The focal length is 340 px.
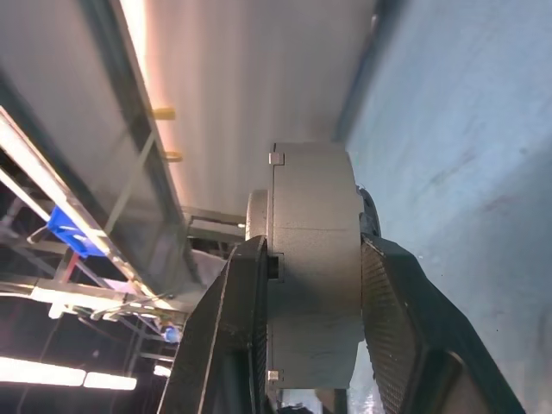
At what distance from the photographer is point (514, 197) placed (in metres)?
0.16

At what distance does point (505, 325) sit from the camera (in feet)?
0.49

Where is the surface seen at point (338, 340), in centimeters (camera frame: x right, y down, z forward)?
(1.9, 3.7, 9.6)

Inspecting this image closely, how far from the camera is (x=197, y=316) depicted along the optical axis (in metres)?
0.07

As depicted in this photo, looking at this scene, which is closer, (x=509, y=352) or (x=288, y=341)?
(x=288, y=341)

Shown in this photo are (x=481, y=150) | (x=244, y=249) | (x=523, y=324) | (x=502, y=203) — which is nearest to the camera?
(x=244, y=249)

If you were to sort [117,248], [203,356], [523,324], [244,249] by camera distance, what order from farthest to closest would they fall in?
1. [117,248]
2. [523,324]
3. [244,249]
4. [203,356]

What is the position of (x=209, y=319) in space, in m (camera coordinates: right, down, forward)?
(-0.012, 0.022, 0.067)

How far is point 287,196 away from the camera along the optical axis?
0.10m

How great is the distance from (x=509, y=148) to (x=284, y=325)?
0.16 meters

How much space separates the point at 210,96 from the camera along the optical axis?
0.85 m

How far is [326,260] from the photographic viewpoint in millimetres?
90

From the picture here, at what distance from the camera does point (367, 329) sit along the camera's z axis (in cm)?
8.3

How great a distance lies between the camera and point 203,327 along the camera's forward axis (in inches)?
2.57

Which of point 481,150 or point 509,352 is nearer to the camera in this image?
point 509,352

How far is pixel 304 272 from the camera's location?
8.9cm

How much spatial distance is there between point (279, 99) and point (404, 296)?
84.0 centimetres

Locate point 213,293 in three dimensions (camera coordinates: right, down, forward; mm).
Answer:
(-12, 18, 72)

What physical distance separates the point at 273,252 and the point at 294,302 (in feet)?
0.05

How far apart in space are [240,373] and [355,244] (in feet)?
0.15

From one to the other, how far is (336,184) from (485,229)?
0.13 meters

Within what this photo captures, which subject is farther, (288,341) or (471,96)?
(471,96)

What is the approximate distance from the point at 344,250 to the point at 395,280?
0.068ft
